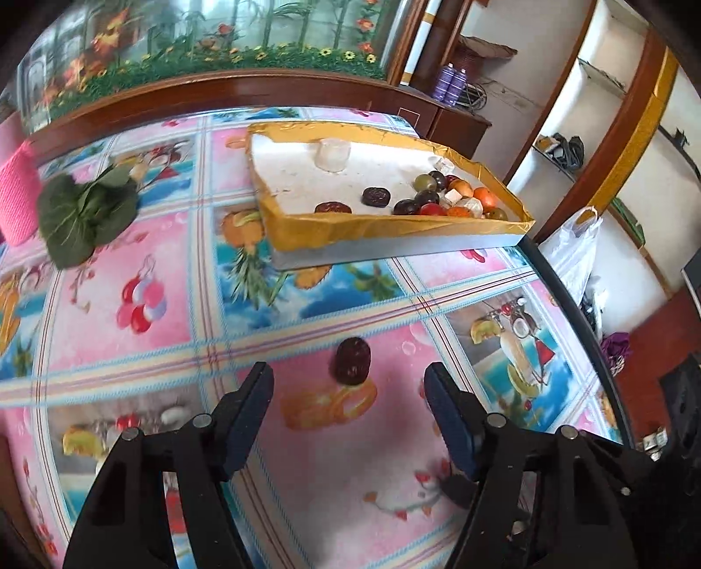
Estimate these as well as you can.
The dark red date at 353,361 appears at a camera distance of 138 millimetres.
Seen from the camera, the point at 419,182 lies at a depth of 282 millimetres.
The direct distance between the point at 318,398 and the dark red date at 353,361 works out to 28 millimetres.
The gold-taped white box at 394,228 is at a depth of 173 millimetres.
